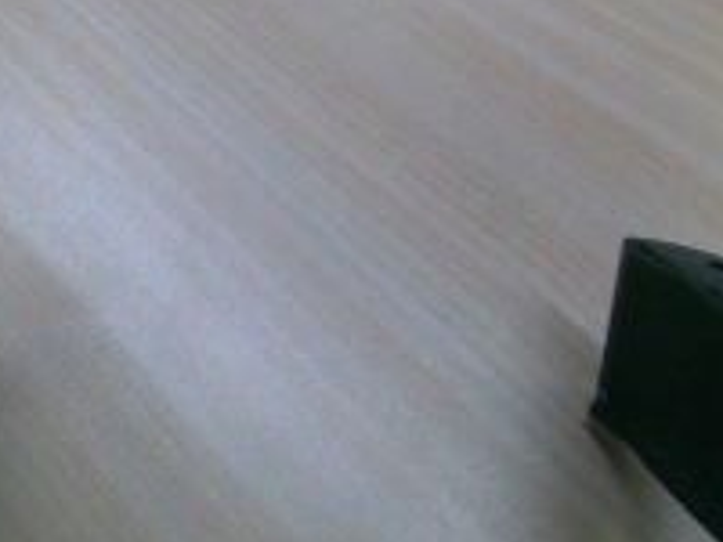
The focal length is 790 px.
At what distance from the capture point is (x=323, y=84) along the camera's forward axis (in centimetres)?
12.7

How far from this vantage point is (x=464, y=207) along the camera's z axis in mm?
120

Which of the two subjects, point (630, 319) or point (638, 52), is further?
point (638, 52)

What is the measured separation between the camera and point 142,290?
10.6cm

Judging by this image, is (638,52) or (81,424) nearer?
(81,424)

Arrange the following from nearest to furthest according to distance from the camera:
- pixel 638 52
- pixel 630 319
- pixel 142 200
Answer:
1. pixel 630 319
2. pixel 142 200
3. pixel 638 52

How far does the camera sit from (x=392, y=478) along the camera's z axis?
3.97 inches

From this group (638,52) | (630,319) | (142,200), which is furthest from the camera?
(638,52)

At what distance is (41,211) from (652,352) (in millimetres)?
81

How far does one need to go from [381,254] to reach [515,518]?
38 mm

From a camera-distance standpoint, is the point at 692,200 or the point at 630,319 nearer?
the point at 630,319

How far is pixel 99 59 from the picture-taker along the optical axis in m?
0.12

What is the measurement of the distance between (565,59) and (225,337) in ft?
0.24

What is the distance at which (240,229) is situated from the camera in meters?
0.11

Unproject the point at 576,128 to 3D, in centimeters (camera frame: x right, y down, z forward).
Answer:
(3.3, -2.2, 12.9)

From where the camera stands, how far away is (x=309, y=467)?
0.10 metres

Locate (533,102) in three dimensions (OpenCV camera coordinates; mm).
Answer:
(27, -27, 131)

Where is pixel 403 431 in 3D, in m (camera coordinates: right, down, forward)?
(0.005, 0.020, 0.104)

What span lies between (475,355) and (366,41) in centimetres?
5.6

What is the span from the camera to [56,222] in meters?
0.11

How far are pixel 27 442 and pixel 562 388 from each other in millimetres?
70

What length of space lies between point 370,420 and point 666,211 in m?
0.06

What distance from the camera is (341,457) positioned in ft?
0.33
